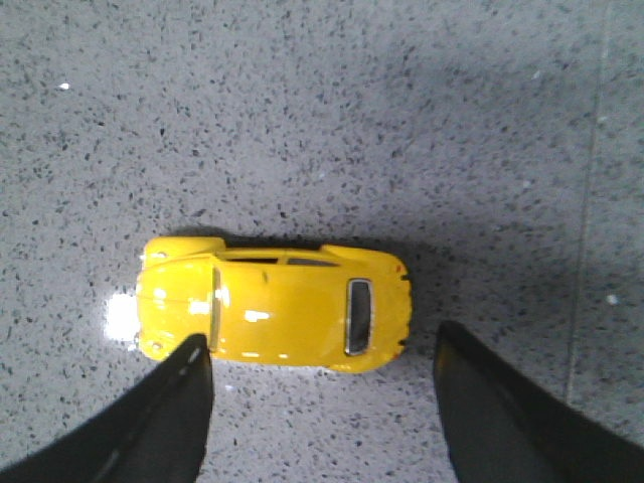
the yellow beetle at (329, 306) fingertip range:
52 millimetres
